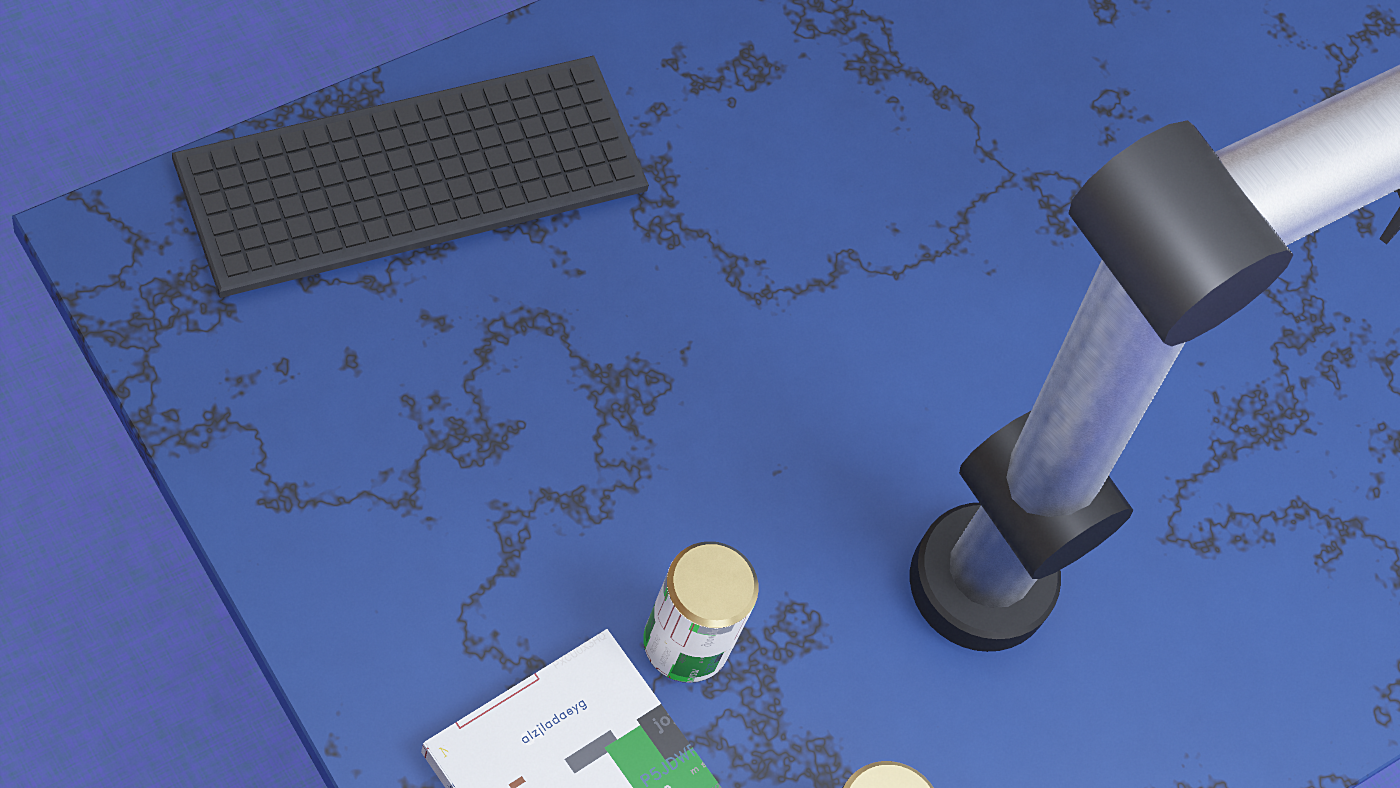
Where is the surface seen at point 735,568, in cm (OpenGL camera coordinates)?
(2.5, -12.4, -180.0)

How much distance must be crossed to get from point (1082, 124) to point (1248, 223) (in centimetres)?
80.6

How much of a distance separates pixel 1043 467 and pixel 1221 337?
1.526ft

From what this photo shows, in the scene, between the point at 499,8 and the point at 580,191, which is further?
the point at 499,8

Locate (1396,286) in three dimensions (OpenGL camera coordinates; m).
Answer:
(0.593, 0.092, -2.154)

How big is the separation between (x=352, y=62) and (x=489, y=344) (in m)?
1.010

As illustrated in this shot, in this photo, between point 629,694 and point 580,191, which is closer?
point 629,694

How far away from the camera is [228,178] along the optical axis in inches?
78.37

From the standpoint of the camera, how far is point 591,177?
6.720 feet

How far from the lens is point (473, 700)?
1852 millimetres

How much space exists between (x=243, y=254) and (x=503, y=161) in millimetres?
224

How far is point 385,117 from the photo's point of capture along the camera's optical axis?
2.040 meters

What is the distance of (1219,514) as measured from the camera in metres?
2.027

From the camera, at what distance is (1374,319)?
2135mm

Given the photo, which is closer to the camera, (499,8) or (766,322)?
(766,322)

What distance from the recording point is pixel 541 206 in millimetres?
2031

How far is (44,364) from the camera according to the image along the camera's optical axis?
2.674 m
